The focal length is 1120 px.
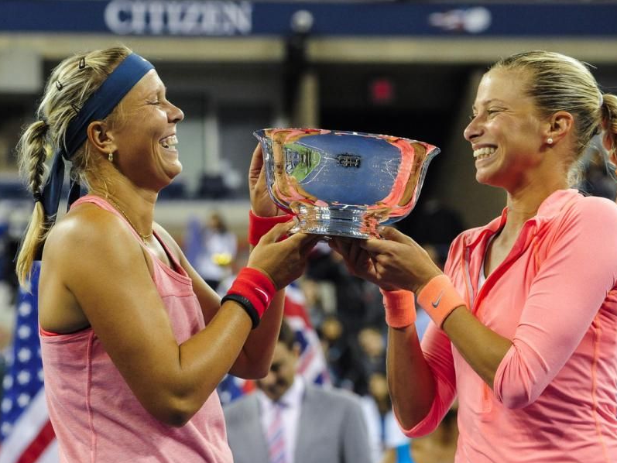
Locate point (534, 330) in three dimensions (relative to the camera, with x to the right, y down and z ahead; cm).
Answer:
(42, 18, 210)

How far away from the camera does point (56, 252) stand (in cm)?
217

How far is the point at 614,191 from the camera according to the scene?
1265 cm

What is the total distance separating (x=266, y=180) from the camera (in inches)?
97.7

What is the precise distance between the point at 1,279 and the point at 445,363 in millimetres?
11755

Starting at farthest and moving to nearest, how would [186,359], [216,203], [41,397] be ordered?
[216,203] > [41,397] > [186,359]

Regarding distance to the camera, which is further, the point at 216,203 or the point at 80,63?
the point at 216,203

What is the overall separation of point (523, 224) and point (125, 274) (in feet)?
2.70

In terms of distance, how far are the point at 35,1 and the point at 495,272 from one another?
15609mm

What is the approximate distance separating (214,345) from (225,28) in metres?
15.6

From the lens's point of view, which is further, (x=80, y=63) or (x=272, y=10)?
(x=272, y=10)

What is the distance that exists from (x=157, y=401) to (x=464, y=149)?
1752cm

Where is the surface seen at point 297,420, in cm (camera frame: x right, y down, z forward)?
(-4, 76, 455)

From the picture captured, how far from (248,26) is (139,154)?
15.3m

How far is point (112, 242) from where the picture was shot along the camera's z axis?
2163 mm

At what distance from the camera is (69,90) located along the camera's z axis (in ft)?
7.61

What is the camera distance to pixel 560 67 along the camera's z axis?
235 cm

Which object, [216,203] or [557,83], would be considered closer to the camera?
[557,83]

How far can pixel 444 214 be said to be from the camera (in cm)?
1486

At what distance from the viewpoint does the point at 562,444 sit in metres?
2.15

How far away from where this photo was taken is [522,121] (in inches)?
91.8

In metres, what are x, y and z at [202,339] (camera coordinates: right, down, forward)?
(-0.20, 0.21, 2.16)

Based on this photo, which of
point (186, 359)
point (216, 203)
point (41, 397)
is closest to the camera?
point (186, 359)
